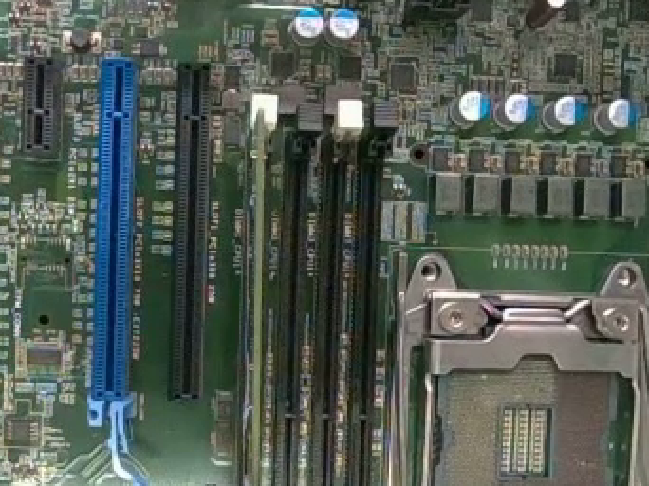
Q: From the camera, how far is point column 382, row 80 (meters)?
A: About 0.214 meters from the camera.
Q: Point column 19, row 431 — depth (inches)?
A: Somewhere near 7.7 inches.
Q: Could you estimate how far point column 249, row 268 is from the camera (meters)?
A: About 0.205 meters from the camera.
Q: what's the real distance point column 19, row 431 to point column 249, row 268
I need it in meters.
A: It's about 0.078 meters.
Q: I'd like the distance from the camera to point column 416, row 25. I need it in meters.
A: Maybe 0.216 meters.
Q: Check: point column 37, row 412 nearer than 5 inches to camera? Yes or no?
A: No.
